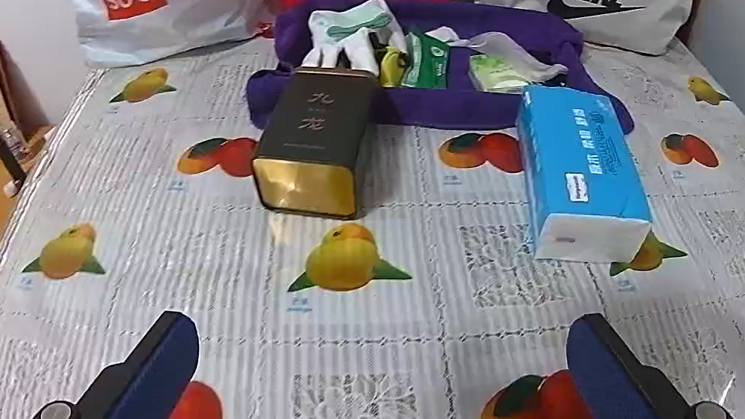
Prompt: How wide must the gripper open to fit around the dark tin located at [316, 139]? Use a full sentence.
Response: Edge to edge, the dark tin located at [316, 139] spans 0.078 m.

Prompt: The purple cloth located at [450, 109] vs the dark tin located at [316, 139], which is nearer the lens? Use a full sentence.
Response: Of the purple cloth located at [450, 109] and the dark tin located at [316, 139], the shallower in depth is the dark tin.

Prompt: Figure out whether the blue tissue pack located at [579, 170] or the green packet located at [428, 57] is nearer the camera. Use a full sentence.
Response: Measured from the camera, the closer of the green packet located at [428, 57] and the blue tissue pack located at [579, 170] is the blue tissue pack.

